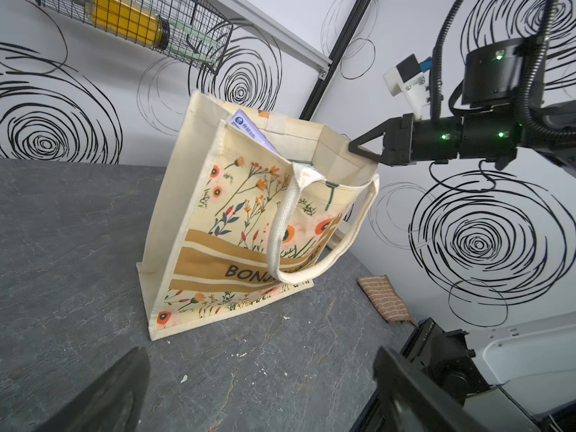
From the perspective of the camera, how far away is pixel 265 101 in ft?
2.671

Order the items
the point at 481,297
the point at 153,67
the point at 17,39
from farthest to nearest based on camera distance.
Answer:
the point at 481,297
the point at 153,67
the point at 17,39

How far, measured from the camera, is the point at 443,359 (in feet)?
1.454

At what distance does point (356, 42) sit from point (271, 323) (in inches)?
34.00

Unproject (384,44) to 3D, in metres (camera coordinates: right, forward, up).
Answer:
(0.291, 0.785, 0.492)

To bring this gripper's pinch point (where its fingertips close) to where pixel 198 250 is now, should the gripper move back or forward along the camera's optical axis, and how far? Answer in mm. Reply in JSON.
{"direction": "forward", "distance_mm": 181}

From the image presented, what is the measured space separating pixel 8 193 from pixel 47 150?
0.157 m

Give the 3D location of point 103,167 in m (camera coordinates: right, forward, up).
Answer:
(-0.448, 0.539, 0.108)

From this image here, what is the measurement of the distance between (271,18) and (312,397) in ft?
2.605

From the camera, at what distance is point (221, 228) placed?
27.4cm

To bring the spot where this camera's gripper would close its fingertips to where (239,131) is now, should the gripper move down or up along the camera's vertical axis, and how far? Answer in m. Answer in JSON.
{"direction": "up", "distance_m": 0.124}

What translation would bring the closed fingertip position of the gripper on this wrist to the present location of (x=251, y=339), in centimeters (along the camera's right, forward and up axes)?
(-5.5, 32.2, -15.1)

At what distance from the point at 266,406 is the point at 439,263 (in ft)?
2.019

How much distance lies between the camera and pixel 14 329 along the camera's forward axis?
261 millimetres

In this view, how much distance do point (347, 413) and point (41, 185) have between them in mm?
681

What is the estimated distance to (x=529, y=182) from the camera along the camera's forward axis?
61.6cm

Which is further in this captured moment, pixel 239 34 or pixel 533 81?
pixel 239 34

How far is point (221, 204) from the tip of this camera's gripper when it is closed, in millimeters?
185

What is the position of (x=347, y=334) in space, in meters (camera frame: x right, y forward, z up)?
(0.127, 0.544, -0.245)

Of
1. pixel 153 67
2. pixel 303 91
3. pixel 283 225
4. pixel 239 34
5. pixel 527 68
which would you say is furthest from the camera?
pixel 303 91

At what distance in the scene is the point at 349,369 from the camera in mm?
479

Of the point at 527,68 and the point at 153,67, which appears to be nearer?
the point at 527,68

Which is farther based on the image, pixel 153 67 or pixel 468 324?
pixel 468 324

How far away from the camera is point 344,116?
0.882 meters

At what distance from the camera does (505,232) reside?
649mm

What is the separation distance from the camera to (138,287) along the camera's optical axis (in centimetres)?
37.8

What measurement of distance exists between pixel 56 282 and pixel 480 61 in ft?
2.079
